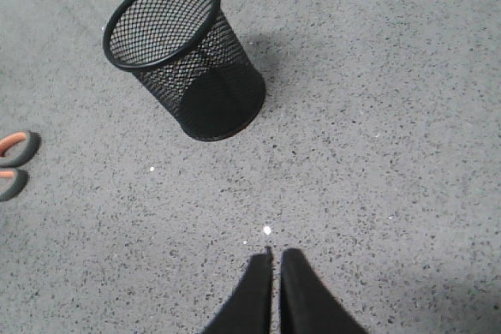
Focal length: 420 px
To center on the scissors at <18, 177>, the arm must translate left.
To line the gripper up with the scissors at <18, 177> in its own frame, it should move 23.6 cm left and 7.4 cm down.
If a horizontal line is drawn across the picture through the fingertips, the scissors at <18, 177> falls above it.
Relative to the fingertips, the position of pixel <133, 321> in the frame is lower.
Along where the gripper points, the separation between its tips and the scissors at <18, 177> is 26.9 cm.
